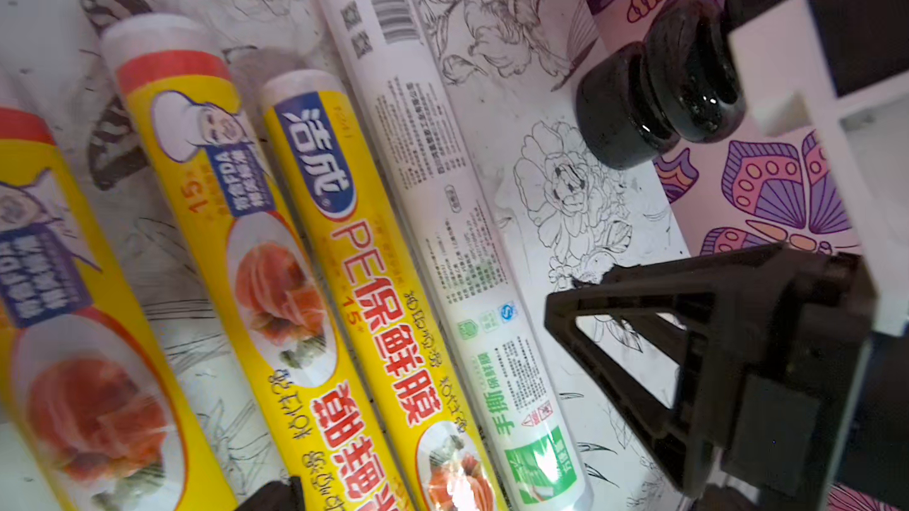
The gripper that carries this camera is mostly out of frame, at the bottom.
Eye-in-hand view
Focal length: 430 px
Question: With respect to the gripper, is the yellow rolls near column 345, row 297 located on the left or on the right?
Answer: Left

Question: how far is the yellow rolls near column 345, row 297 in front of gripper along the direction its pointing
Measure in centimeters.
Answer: 10.3 centimeters

